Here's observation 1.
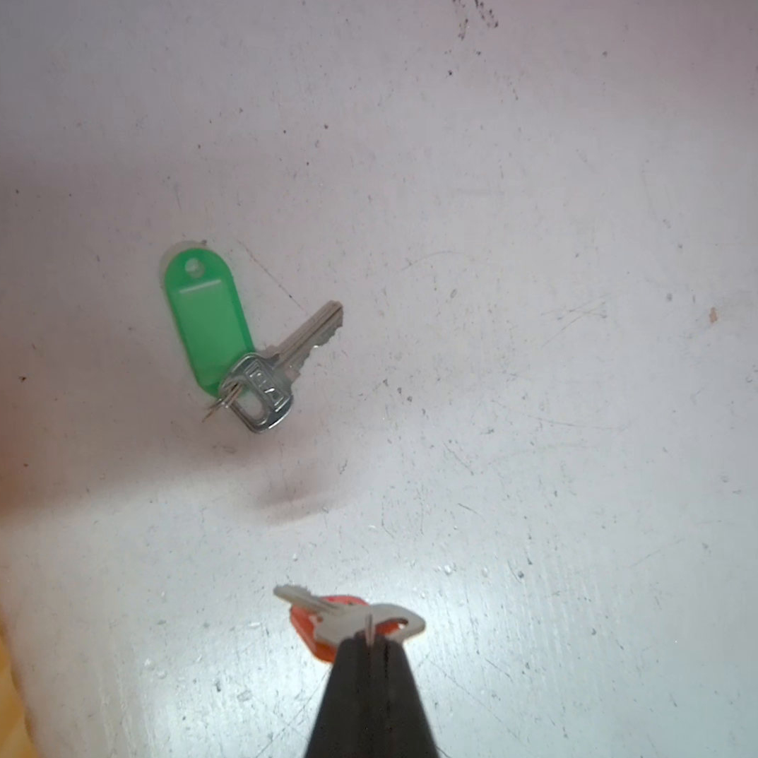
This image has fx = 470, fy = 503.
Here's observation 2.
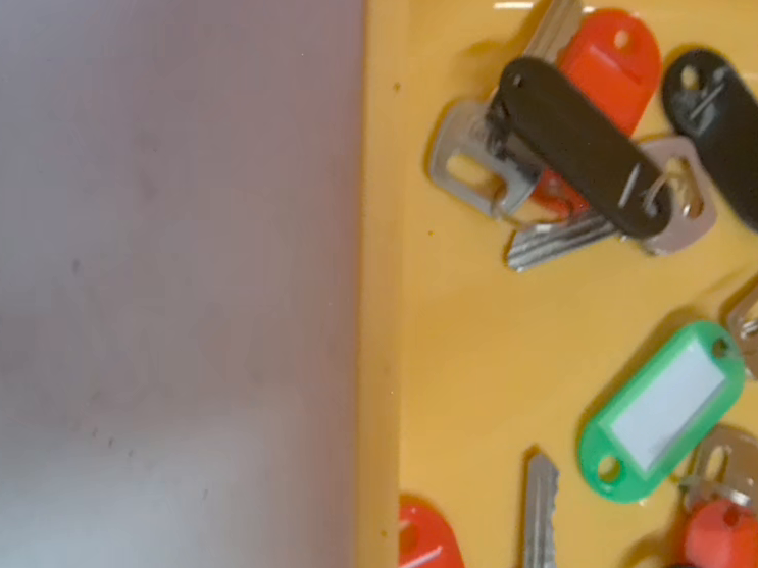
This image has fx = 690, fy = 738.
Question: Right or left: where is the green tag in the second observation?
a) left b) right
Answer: b

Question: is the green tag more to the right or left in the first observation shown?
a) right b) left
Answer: b

